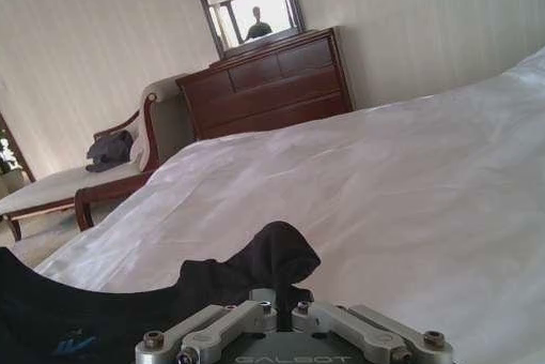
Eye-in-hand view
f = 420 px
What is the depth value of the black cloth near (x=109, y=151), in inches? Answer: 130.6in
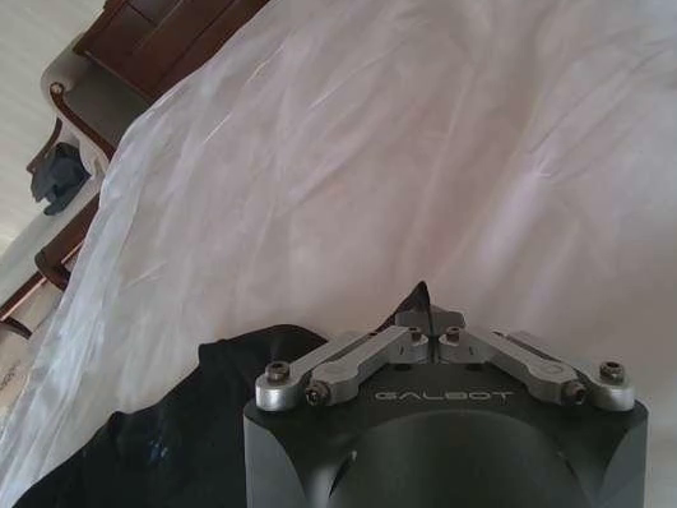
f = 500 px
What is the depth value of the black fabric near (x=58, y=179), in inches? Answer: 116.0in
